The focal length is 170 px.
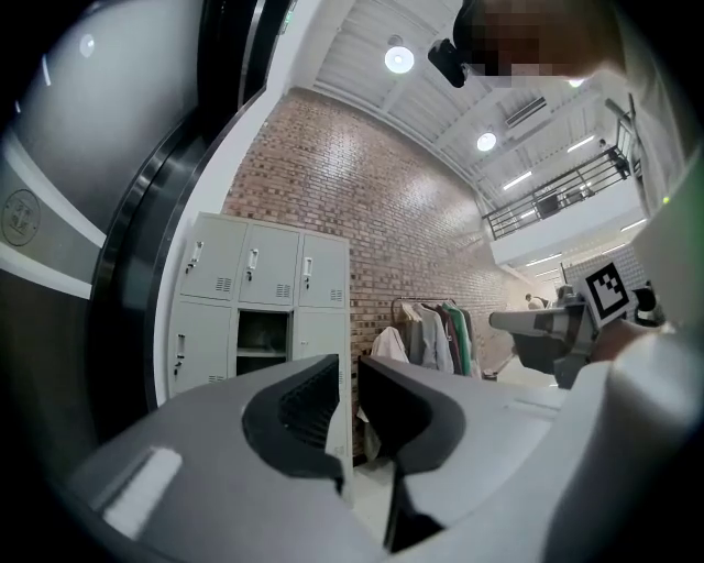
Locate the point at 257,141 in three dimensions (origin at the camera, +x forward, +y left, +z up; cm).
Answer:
(133.2, 99.2, 143.8)

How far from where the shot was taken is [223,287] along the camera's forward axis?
2.047ft

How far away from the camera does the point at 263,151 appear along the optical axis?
1336 millimetres

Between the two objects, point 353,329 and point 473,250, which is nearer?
point 353,329

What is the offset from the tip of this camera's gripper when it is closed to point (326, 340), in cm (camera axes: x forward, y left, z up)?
(66.2, 13.2, -25.6)

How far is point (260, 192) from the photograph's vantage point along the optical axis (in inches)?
48.53

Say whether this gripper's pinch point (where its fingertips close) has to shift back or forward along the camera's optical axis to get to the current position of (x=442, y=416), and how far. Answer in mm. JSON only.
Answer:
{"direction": "back", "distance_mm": 58}

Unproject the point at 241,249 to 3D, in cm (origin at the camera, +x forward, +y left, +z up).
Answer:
(69.9, 52.1, 13.1)

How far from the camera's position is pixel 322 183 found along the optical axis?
1.557 m

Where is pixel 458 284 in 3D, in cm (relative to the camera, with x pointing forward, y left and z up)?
(224.2, -159.3, -11.3)

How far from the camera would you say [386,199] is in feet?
6.285

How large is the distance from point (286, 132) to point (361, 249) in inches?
66.29

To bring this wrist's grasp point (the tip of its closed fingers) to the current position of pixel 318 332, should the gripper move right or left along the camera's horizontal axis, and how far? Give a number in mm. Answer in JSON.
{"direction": "left", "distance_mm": 168}

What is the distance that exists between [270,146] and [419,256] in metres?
2.106

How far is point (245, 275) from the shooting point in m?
0.684

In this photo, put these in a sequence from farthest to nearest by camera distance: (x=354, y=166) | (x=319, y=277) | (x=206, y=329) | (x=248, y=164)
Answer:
(x=354, y=166), (x=248, y=164), (x=319, y=277), (x=206, y=329)

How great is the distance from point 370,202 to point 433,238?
1088 mm

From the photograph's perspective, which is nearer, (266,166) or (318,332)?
(318,332)

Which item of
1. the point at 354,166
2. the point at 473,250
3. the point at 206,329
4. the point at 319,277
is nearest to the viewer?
the point at 206,329

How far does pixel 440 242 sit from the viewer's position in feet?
7.386

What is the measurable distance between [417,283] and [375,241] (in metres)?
0.683

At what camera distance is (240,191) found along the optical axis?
3.769 ft

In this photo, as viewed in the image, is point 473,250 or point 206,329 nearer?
point 206,329

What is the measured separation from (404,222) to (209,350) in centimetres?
212.7

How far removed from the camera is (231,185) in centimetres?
112.2

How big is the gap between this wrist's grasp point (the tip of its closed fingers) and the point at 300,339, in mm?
699

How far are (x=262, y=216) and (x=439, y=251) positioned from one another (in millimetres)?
2193
